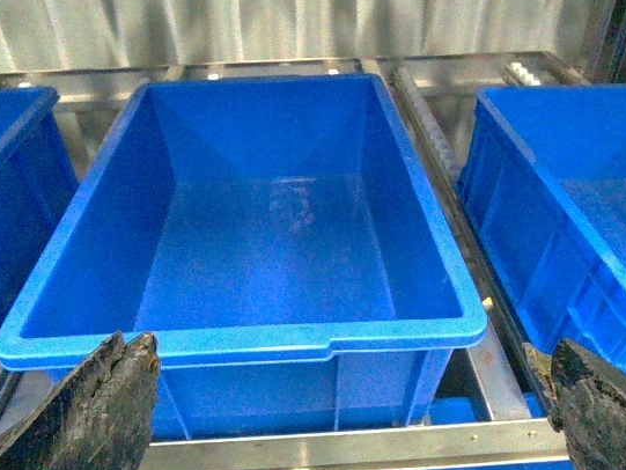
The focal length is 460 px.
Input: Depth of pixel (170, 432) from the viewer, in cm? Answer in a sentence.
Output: Pixel (170, 432) sits 41.7 cm from the camera.
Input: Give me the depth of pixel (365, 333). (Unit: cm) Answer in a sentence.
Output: From where the picture was taken, pixel (365, 333) is about 31.9 cm away.
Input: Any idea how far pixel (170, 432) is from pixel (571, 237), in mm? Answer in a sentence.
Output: The 3D distance between pixel (170, 432) and pixel (571, 237) comes to 407 mm.
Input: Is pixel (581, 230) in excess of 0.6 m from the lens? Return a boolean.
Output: false
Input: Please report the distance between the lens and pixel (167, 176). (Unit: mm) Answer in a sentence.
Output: From the viewpoint of this photo, pixel (167, 176) is 731 mm away.
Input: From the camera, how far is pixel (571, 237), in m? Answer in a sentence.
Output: The estimated depth of pixel (571, 237) from the camera is 0.415 m.
